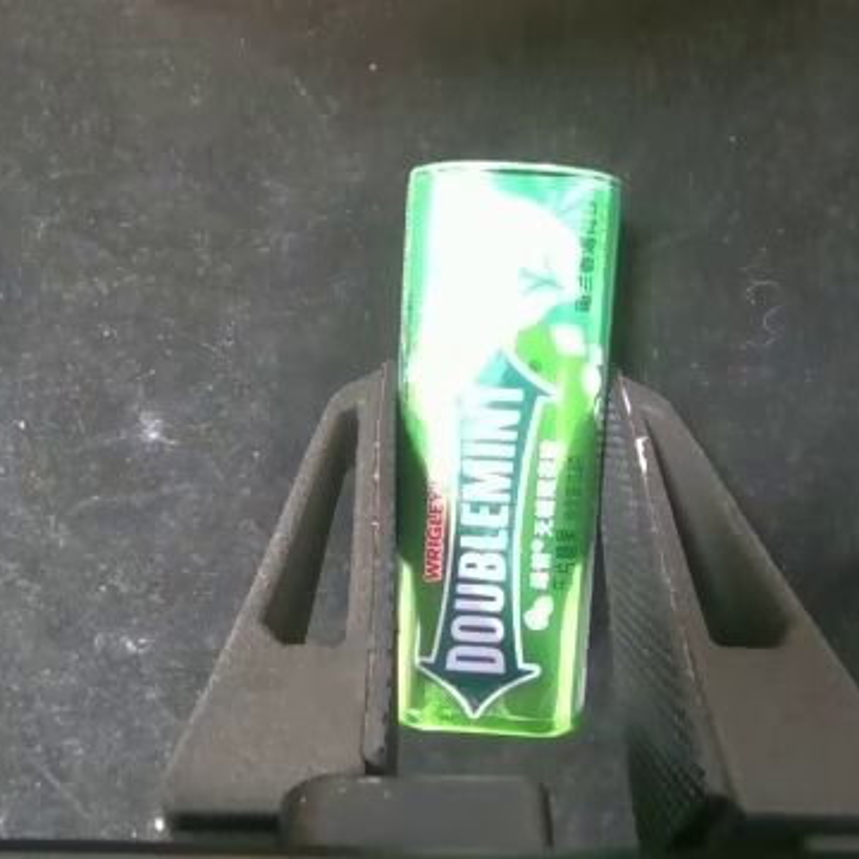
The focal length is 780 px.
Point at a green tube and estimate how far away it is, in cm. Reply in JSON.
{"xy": [514, 223], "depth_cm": 10.4}
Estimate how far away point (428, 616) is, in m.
0.110
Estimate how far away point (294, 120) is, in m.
0.119
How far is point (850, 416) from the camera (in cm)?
12.1
